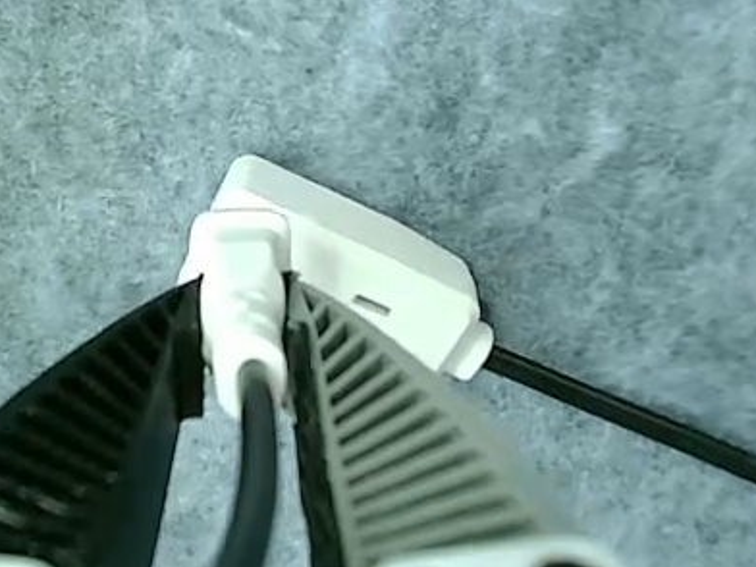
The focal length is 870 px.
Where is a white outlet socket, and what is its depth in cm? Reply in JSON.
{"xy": [371, 270], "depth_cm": 14.5}
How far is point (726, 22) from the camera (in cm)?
14.1
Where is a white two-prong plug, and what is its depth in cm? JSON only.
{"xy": [240, 270], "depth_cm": 12.7}
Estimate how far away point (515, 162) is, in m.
0.15
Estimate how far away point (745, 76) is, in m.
0.14
